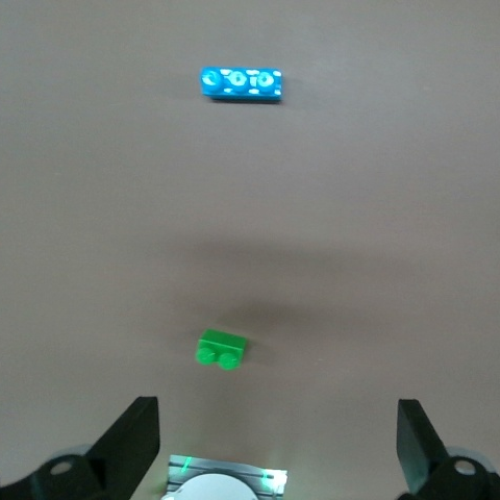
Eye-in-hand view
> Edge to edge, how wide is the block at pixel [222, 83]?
37 mm, roughly.
